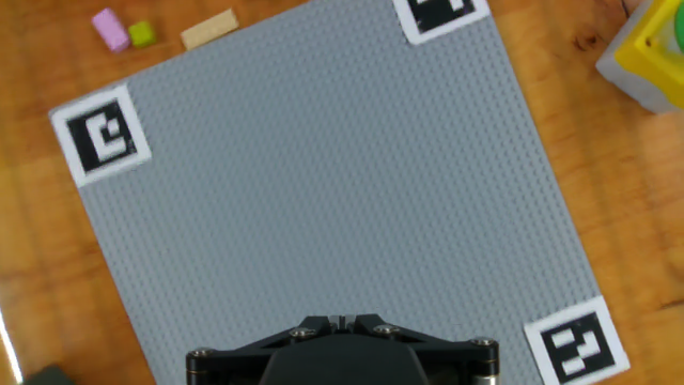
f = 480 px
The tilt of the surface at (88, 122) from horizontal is 1 degree.
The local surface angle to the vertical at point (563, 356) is 90 degrees.
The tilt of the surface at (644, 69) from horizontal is 88 degrees.
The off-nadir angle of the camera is 3 degrees.
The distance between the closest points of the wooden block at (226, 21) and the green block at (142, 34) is 2.1cm.
